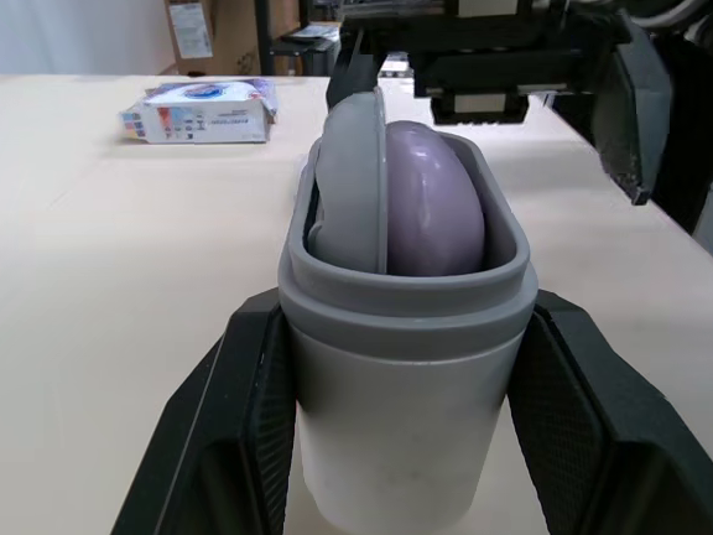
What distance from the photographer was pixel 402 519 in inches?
3.72

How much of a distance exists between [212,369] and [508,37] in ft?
0.528

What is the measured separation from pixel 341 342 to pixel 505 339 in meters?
0.025

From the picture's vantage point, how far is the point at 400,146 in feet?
0.277

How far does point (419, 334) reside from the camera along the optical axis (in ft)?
0.226

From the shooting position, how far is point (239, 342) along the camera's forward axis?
0.073 metres

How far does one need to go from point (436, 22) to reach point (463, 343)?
0.145 m

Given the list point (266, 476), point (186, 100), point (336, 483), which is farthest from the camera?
point (186, 100)

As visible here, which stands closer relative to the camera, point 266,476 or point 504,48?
point 266,476

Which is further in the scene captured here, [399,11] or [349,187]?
[399,11]

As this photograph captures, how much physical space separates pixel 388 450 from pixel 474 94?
15.0 cm

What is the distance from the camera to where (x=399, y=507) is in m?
0.093

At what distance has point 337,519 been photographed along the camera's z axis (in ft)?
0.331

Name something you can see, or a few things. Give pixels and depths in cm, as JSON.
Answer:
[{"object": "purple soap bar", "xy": [433, 217], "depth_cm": 7.9}]

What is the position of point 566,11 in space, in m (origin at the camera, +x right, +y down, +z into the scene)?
(0.072, -0.088, 0.166)

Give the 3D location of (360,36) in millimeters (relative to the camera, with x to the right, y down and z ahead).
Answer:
(2, -86, 179)

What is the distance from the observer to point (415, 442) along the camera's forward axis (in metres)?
0.083

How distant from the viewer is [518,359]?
0.086 m
